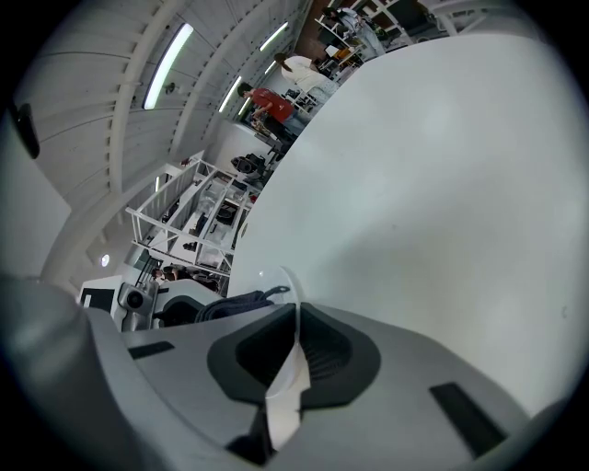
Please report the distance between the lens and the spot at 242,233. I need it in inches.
20.0 inches.
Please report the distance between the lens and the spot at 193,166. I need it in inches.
93.4 inches.
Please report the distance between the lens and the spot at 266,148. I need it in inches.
224.0 inches.
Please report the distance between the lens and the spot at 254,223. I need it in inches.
16.7 inches.
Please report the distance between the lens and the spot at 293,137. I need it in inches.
86.2 inches.
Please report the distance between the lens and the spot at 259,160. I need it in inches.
216.4 inches.
